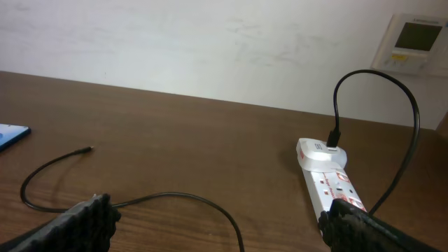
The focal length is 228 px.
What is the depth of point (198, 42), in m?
0.566
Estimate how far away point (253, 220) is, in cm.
29.6
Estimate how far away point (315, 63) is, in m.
0.570
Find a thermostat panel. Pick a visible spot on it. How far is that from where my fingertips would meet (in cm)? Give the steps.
Where the fingertips would meet: at (221, 208), depth: about 9.5 cm
Thermostat panel: at (413, 42), depth: about 52.1 cm
Forward = object depth - fingertip depth = 52.1 - 9.5 = 42.6 cm
Right of the fingertips: about 44.4 cm
Down from the fingertips: about -22.7 cm
Total distance = sqrt(forward^2 + right^2 + down^2) = sqrt(42.6^2 + 44.4^2 + (-22.7)^2) = 65.6 cm
